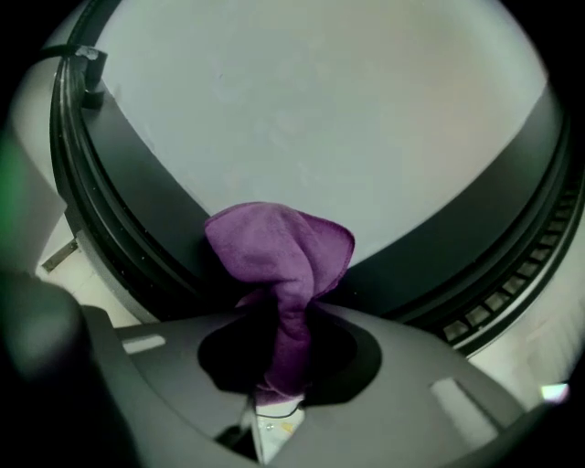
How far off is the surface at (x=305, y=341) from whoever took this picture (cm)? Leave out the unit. 8.0
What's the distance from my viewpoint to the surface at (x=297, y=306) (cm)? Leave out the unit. 8.6
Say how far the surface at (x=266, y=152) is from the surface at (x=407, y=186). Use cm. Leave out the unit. 27.8
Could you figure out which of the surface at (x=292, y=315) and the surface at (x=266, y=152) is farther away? surface at (x=266, y=152)
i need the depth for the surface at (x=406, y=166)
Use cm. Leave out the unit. 21.2
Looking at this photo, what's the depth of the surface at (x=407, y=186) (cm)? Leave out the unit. 22.7
